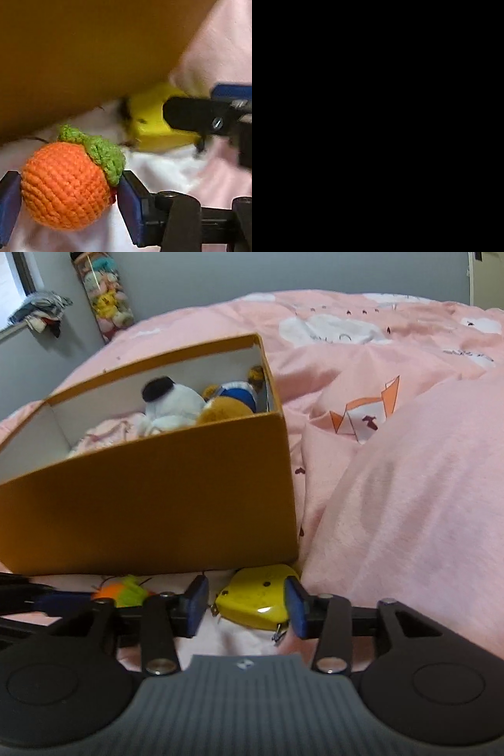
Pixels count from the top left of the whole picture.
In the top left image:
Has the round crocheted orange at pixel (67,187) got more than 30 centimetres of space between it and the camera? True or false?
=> False.
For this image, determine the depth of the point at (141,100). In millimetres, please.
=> 241 millimetres.
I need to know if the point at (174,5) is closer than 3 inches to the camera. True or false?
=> False.
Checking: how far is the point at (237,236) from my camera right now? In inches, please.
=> 3.5 inches.
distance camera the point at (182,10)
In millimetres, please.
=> 188 millimetres.
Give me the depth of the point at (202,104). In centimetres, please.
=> 17.5 centimetres.
